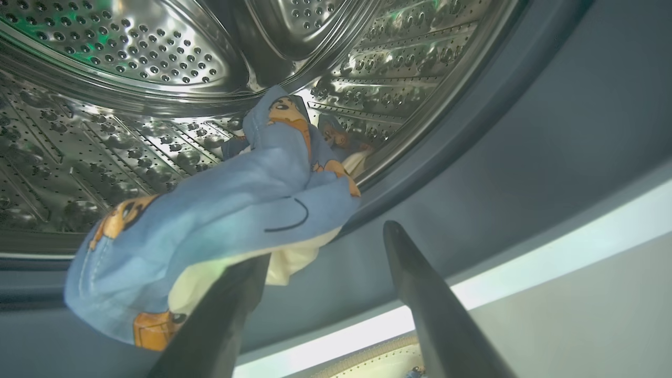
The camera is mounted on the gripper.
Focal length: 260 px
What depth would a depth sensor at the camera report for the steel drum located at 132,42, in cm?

about 29.3 cm

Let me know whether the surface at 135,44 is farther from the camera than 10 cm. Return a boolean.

true

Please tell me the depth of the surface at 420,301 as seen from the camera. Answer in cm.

about 7.2 cm

